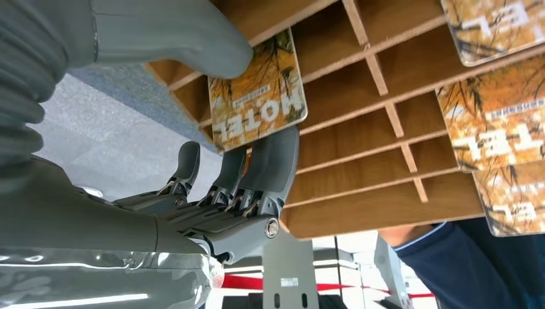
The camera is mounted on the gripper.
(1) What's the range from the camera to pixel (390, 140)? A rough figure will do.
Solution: 0.14 metres.
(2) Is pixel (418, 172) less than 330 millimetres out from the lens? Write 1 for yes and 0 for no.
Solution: 1
